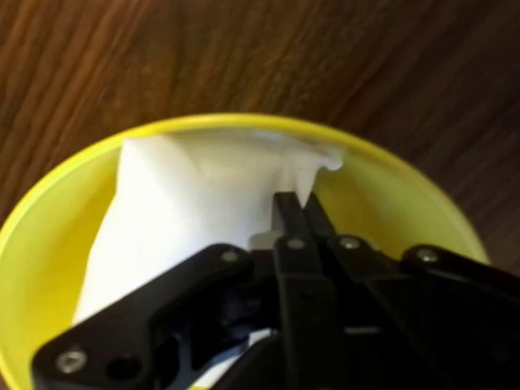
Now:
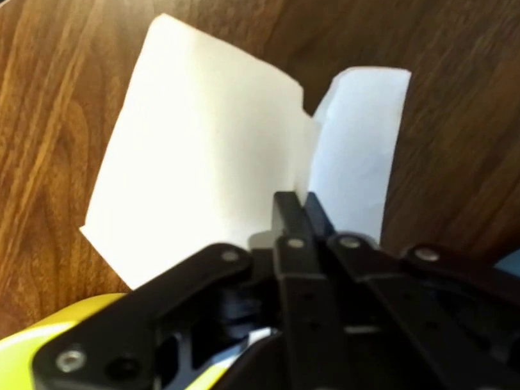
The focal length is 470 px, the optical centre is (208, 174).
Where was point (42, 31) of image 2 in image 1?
out of view
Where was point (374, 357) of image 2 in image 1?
on the gripper
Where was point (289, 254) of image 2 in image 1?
on the gripper
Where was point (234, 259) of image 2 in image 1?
on the gripper
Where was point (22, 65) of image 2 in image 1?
out of view
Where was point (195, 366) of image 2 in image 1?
on the gripper
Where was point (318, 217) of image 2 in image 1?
on the gripper
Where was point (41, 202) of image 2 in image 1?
out of view
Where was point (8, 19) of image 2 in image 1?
out of view
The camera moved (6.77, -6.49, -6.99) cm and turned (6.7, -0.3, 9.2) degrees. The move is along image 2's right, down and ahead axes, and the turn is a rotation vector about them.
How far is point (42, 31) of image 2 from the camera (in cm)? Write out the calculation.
In image 1: out of view, so can't triangulate
Estimated depth ~ 21.8 cm
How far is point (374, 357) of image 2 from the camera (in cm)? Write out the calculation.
In image 1: it moves with the camera, so can't triangulate
Estimated depth ~ 8.9 cm
